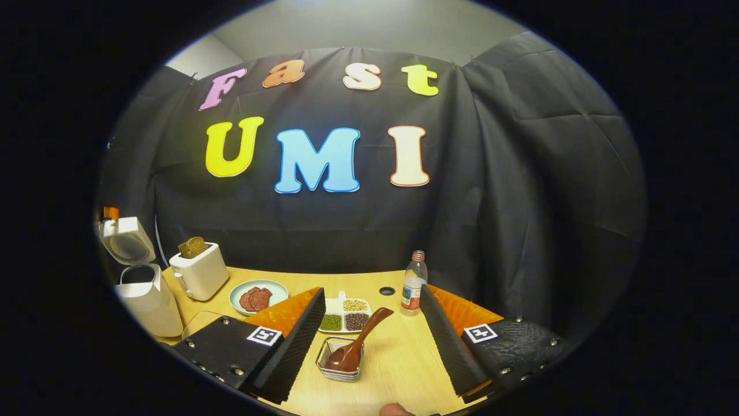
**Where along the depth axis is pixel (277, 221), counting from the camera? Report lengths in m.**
It's 0.72 m away.

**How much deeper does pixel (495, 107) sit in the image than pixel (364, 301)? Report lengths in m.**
Something like 0.09 m.

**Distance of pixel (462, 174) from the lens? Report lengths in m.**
That's 0.73 m.

